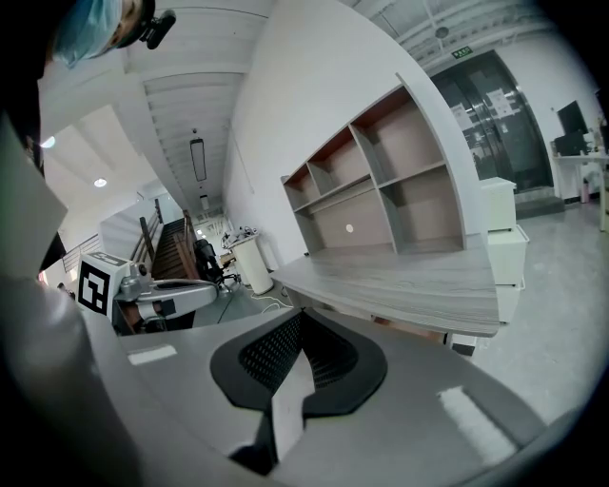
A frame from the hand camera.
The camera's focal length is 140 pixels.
**What's the z-distance of the desk near (x=400, y=280) from the camera?**
The desk near (x=400, y=280) sits about 35.0 cm away.

**Which object, pixel (x=414, y=142) or pixel (x=384, y=243), has more distance to the camera?**
That's pixel (x=384, y=243).

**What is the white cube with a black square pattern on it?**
A fiducial marker cube

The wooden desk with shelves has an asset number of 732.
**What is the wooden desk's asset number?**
The wooden desk's asset number is 732.

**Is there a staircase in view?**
Yes, there is a staircase in the background.

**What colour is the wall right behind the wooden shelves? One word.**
White

